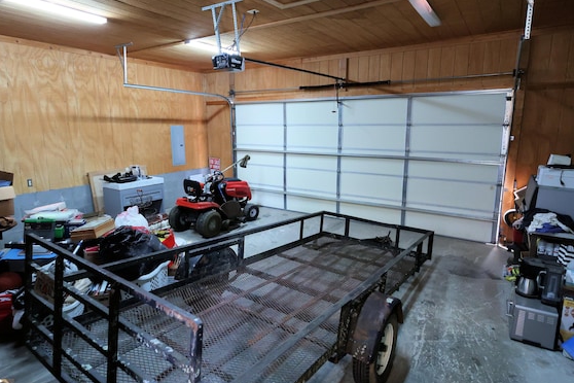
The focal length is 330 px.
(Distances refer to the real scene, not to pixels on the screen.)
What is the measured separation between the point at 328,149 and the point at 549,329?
4.51 m

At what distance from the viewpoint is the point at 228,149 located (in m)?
7.92

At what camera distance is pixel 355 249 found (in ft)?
13.8

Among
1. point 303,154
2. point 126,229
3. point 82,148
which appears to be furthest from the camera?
point 303,154

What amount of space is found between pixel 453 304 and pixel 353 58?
175 inches

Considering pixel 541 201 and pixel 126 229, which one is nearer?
pixel 126 229

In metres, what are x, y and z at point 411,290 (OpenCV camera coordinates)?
(1.36, 1.08, 3.67)

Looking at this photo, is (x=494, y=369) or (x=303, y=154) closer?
(x=494, y=369)

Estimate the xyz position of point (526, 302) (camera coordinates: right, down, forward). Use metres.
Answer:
(1.98, 0.91, 2.82)

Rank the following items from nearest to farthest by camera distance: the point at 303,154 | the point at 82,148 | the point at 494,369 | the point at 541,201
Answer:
1. the point at 494,369
2. the point at 541,201
3. the point at 82,148
4. the point at 303,154

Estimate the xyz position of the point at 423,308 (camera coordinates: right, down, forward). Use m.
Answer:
(1.34, 1.15, 3.32)

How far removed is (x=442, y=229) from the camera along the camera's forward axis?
18.6ft

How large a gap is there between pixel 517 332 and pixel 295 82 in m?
5.47

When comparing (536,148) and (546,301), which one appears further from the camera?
(536,148)

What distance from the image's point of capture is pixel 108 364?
1501 mm

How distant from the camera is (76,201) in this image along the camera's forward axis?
18.7ft

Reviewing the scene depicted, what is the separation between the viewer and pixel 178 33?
14.9 ft

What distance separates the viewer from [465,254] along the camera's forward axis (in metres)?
4.82

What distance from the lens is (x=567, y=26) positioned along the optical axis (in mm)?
4394

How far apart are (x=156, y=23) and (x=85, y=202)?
3.53 metres

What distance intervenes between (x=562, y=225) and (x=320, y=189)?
395 cm

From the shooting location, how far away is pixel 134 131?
655 centimetres

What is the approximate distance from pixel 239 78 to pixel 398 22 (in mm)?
4207
